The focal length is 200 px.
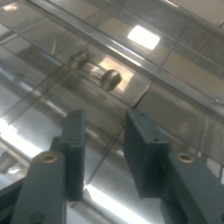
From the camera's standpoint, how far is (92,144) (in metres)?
0.199

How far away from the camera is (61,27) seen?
132mm

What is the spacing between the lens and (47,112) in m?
0.201

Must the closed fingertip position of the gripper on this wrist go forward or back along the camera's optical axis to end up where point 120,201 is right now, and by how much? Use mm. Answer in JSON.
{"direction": "forward", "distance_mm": 64}

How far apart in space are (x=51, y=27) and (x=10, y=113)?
0.096 metres

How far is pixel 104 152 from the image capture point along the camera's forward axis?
199mm

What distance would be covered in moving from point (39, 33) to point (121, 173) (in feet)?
0.459

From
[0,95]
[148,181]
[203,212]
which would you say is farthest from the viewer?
[0,95]

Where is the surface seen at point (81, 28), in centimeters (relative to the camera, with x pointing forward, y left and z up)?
(12.9, 2.0, 5.4)

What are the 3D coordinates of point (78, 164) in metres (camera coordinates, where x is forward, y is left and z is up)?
(0.072, 0.012, -0.019)

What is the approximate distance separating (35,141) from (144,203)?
0.112 meters

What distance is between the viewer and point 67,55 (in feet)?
0.458

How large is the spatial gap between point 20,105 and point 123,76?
4.53 inches

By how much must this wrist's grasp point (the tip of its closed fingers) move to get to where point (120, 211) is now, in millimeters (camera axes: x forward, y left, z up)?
(59, -11, -77)

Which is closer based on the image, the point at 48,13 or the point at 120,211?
the point at 48,13

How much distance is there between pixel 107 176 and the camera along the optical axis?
186 mm

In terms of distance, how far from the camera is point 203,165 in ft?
0.224

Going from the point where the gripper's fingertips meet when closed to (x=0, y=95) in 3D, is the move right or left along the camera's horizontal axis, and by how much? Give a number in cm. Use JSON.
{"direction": "left", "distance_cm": 10.8}

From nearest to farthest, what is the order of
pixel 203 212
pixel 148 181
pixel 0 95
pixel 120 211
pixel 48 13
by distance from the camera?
pixel 203 212, pixel 148 181, pixel 48 13, pixel 120 211, pixel 0 95

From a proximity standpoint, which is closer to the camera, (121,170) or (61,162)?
(61,162)

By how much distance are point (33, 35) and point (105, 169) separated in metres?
0.130

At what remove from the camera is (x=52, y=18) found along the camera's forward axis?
130 millimetres

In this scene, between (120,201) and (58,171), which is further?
(120,201)

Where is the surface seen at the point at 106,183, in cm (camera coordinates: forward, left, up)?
(18.2, 0.5, -6.4)

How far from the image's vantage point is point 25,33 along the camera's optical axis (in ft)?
0.480

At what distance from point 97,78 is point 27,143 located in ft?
0.305

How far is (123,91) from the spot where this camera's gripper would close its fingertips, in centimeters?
3.7
